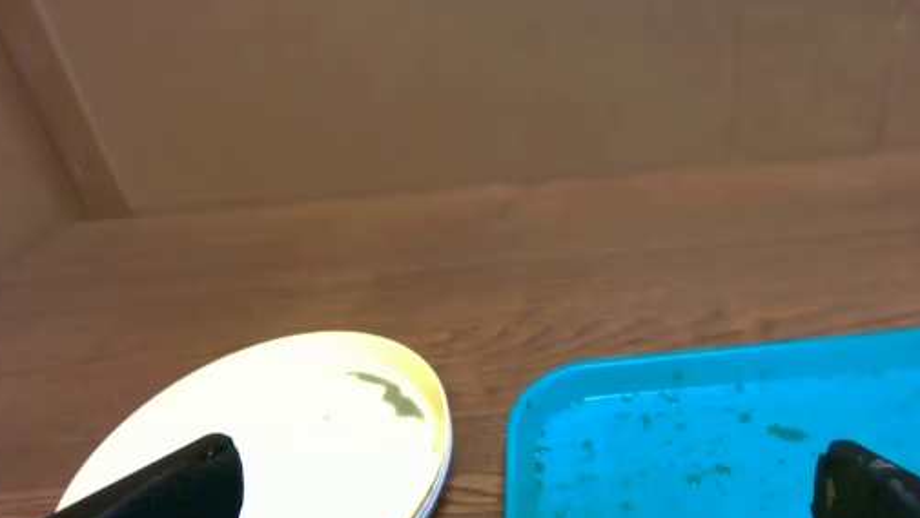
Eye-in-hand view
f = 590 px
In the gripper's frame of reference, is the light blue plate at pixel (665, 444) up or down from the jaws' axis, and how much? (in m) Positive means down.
+0.146
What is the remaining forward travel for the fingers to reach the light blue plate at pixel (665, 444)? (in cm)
15.8
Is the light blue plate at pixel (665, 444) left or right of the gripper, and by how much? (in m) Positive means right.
+0.070
